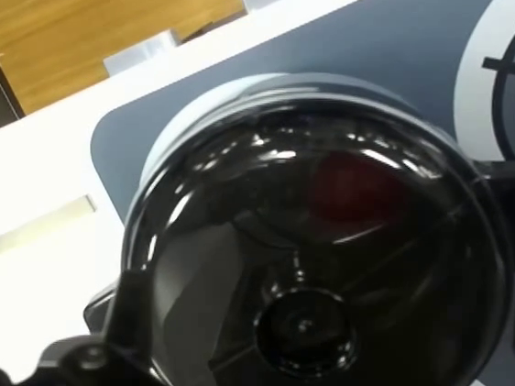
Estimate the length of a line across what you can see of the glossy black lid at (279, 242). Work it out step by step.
Physical size ≈ 12.1 cm
Edges: (144, 186), (499, 334)
Size in the image = √((499 - 144)² + (334 - 186)²) = 385 px
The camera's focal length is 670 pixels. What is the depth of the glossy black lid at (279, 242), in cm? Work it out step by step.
Distance = focal length · physical size / size in the image = 670 · 12.1 / 385 = 21.1 cm
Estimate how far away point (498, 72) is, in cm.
24.4
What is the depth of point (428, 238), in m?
0.197
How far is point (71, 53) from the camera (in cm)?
79.9
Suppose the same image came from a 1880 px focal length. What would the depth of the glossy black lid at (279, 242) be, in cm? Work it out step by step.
Distance = focal length · physical size / size in the image = 1880 · 12.1 / 385 = 59.1 cm
